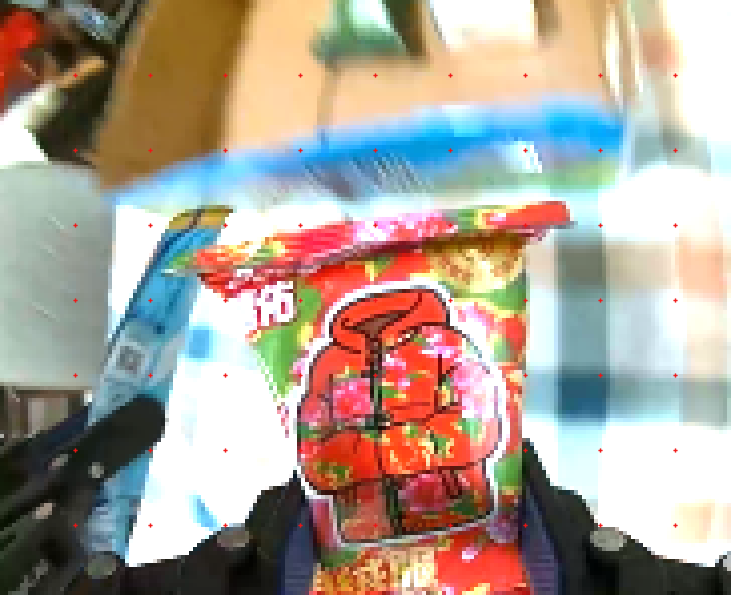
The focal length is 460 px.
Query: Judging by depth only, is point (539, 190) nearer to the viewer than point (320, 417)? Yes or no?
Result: No
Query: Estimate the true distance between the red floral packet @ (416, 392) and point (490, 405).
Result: 1.5 cm
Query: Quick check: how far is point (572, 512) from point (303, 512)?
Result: 5.6 cm
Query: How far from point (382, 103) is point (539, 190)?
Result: 13.3 cm
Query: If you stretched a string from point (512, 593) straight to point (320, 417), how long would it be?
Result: 6.3 cm
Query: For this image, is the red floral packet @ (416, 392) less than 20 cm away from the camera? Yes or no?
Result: Yes
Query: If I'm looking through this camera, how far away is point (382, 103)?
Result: 31.1 cm
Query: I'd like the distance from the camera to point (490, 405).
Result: 8.9 cm
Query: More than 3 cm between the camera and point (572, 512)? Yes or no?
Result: Yes
